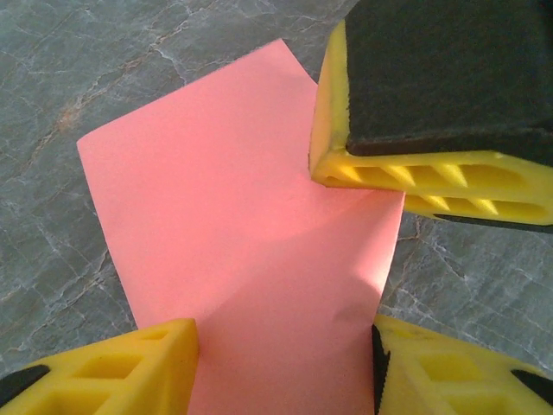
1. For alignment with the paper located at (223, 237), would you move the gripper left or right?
Should be left.
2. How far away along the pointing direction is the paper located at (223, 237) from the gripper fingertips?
The paper located at (223, 237): 4.1 centimeters.
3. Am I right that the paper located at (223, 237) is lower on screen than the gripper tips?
No.
